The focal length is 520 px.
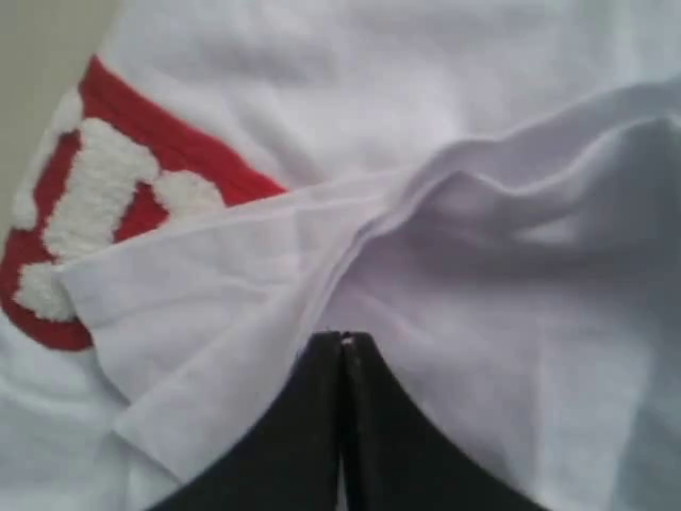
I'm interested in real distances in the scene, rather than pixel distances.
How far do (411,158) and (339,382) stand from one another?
7.0cm

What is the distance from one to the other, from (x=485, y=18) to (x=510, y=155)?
0.036m

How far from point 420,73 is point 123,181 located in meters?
0.105

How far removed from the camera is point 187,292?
16.5 centimetres

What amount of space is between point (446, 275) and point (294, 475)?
0.087 meters

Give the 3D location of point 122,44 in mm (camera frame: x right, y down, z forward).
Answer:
(-73, -64, 180)

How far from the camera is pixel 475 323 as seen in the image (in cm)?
14.1

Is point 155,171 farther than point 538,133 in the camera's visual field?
Yes

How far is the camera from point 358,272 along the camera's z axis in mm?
150

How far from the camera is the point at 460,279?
0.468 ft

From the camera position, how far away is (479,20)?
0.135 meters

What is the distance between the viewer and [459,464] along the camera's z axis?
69 millimetres

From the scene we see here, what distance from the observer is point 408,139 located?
5.62 inches

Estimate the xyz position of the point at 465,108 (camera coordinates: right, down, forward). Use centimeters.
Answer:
(3.3, -3.3, 13.8)

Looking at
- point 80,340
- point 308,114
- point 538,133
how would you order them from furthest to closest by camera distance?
point 80,340
point 308,114
point 538,133

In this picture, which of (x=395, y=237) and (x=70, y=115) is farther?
(x=70, y=115)

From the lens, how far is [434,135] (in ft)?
0.460
